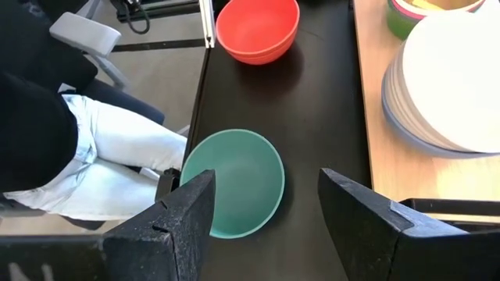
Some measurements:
Input: What depth would a depth sensor at the camera report for the teal bowl located at 235,152 (mm)?
Output: 402 mm
Input: Lateral offset direction of the teal bowl located at 235,152 relative to the TCP: left or right?
Output: Left
